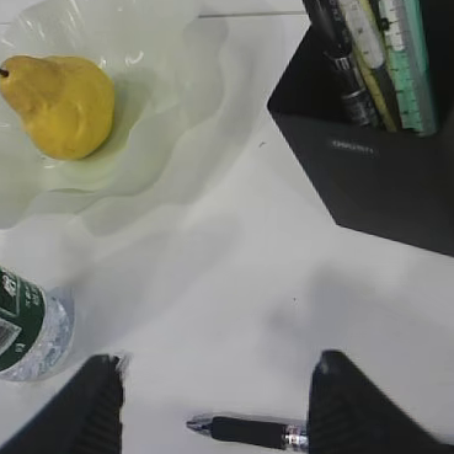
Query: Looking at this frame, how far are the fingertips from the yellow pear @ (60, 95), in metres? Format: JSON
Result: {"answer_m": 0.332}
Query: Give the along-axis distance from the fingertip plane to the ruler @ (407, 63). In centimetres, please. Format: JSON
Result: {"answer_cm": 16.5}
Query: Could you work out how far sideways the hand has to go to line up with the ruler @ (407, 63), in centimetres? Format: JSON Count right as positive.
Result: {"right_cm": 8.8}
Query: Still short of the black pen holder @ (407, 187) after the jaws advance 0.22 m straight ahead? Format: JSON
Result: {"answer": false}
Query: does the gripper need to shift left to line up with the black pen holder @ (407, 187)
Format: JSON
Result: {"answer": false}
